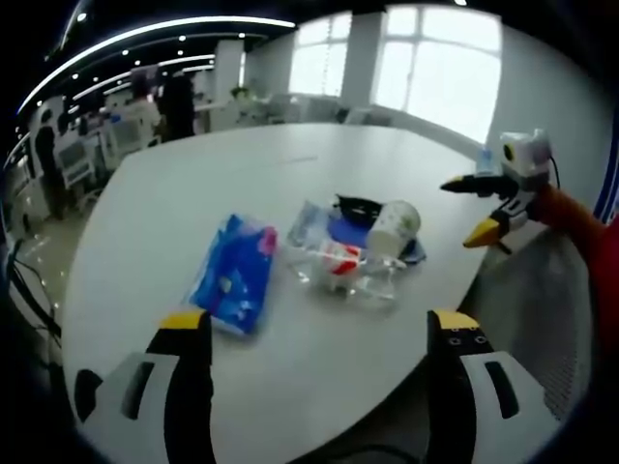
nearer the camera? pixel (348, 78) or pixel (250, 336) pixel (250, 336)
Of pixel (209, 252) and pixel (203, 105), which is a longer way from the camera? pixel (203, 105)
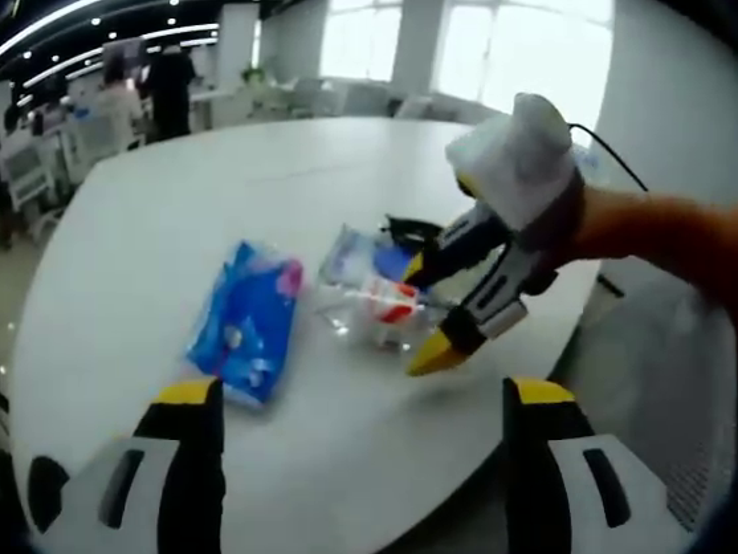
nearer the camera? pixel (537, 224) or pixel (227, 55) pixel (537, 224)
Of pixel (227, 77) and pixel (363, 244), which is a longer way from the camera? pixel (227, 77)
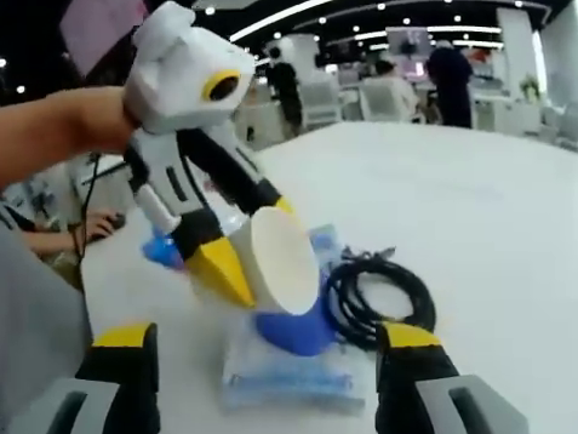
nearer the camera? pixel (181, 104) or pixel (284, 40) pixel (181, 104)
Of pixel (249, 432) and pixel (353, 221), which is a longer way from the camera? pixel (353, 221)
